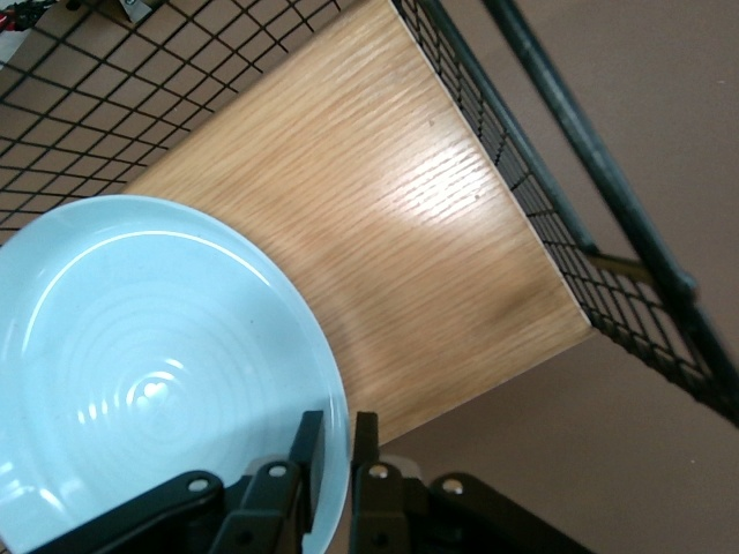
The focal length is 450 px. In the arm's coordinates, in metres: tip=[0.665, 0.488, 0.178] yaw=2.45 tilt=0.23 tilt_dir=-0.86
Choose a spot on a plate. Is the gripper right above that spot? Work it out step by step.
Plate: pixel (165, 354)
Where the gripper would land: (346, 436)
Gap right in the image ≈ -0.082 m
Gap up in the image ≈ 0.025 m
Image right, in the arm's axes = (cos(yaw), sin(yaw)) = (cos(2.45), sin(2.45)) = (-0.770, 0.638)
Image up, in the arm's axes = (-sin(yaw), cos(yaw)) = (-0.638, -0.770)
Move = gap right · image right + gap up · image up = -0.082 · (-0.770, 0.638) + 0.025 · (-0.638, -0.770) = (0.047, -0.072) m
New position = tip + move = (0.665, 0.488) + (0.047, -0.072) = (0.712, 0.416) m
Distance to move = √(0.047² + (-0.072)²) = 0.086 m
Lined up (within 0.02 m)? 0.086 ≥ 0.02, so no
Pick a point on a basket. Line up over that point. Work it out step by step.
Basket: pixel (119, 129)
Where the gripper would land: (346, 436)
Gap right in the image ≈ -0.241 m
Gap up in the image ≈ 0.170 m
Image right, in the arm's axes = (cos(yaw), sin(yaw)) = (cos(2.45), sin(2.45)) = (-0.770, 0.638)
Image up, in the arm's axes = (-sin(yaw), cos(yaw)) = (-0.638, -0.770)
Move = gap right · image right + gap up · image up = -0.241 · (-0.770, 0.638) + 0.170 · (-0.638, -0.770) = (0.077, -0.285) m
New position = tip + move = (0.665, 0.488) + (0.077, -0.285) = (0.742, 0.203) m
Distance to move = √(0.077² + (-0.285)²) = 0.295 m
Already lined up (within 0.02 m)? 0.295 ≥ 0.02, so no
